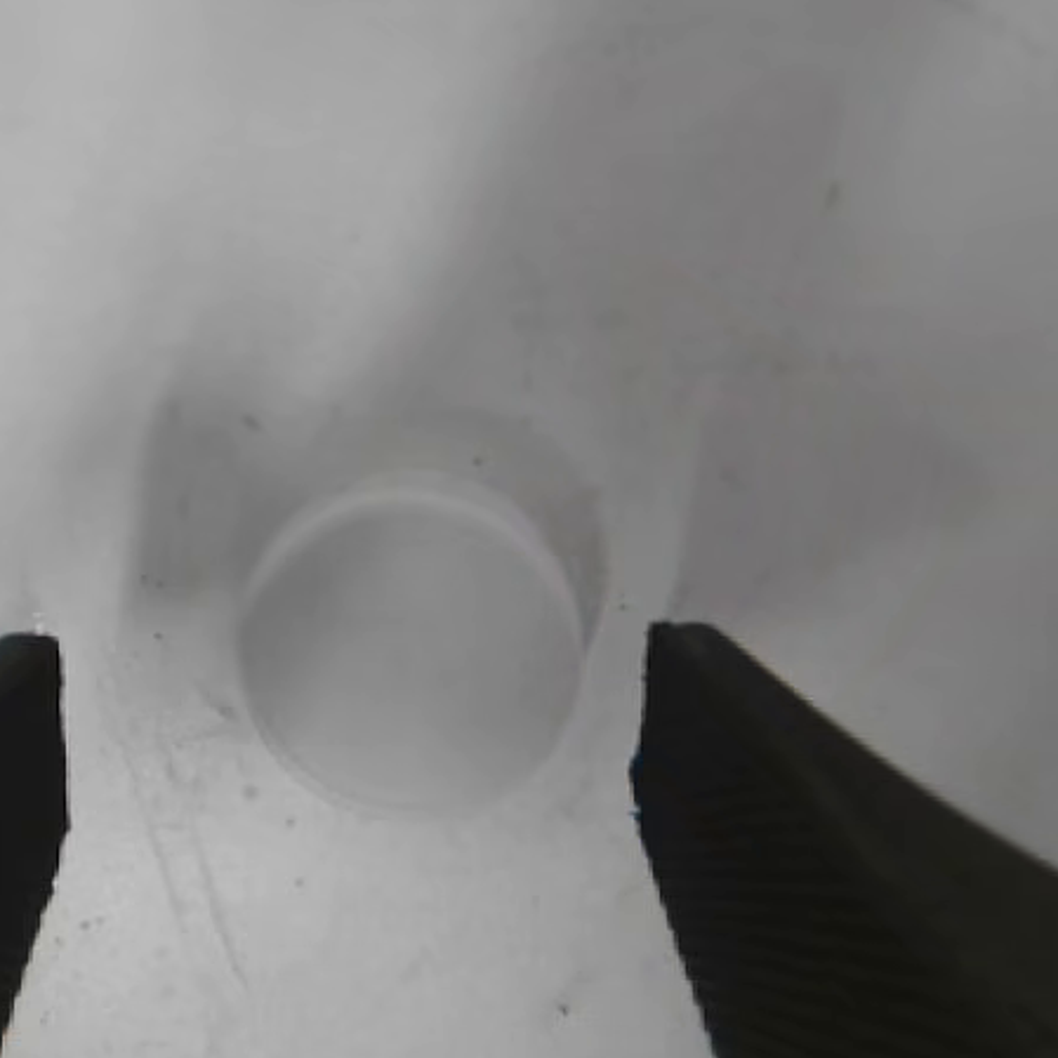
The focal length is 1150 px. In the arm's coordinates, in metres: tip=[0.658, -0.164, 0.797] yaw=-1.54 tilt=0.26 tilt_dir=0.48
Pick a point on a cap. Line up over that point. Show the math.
Cap: at (415, 646)
Going straight down, the gripper lands at: (367, 663)
Offset right in the image ≈ 0.006 m
Offset up in the image ≈ 0.002 m
Image right, in the arm's axes = (cos(yaw), sin(yaw)) = (cos(-1.54), sin(-1.54)) = (0.031, -1.000)
Image up, in the arm's axes = (-sin(yaw), cos(yaw)) = (1.000, 0.031)
Move = offset right * image right + offset up * image up = 0.006 * (0.031, -1.000) + 0.002 * (1.000, 0.031) = (0.002, -0.006) m
Goal = tip + move = (0.658, -0.164) + (0.002, -0.006) = (0.660, -0.170) m
Length of the move = sqrt(0.002^2 + (-0.006)^2) = 0.006 m
Lined up already (within 0.02 m)? 0.006 < 0.02, so yes
